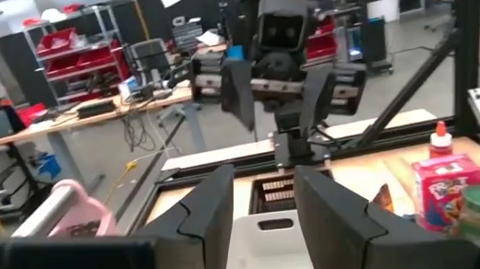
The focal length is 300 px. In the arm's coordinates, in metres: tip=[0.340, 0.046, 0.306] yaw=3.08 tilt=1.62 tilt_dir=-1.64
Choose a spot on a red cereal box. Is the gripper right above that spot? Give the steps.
Red cereal box: at (448, 173)
Going straight down, the gripper lands: below the picture
Offset right in the picture ≈ 0.209 m
Offset up in the picture ≈ 0.228 m
Picture right, in the arm's axes = (cos(yaw), sin(yaw)) = (cos(3.08), sin(3.08)) = (-0.998, 0.062)
Picture up, in the arm's axes = (-sin(yaw), cos(yaw)) = (-0.062, -0.998)
Move = offset right × picture right + offset up × picture up = 0.209 × (-0.998, 0.062) + 0.228 × (-0.062, -0.998) = (-0.223, -0.215) m
New position = tip + move = (0.340, 0.046) + (-0.223, -0.215) = (0.117, -0.169) m
Distance to move = √((-0.223)² + (-0.215)²) = 0.310 m
Lined up (within 0.02 m)? 0.310 ≥ 0.02, so no
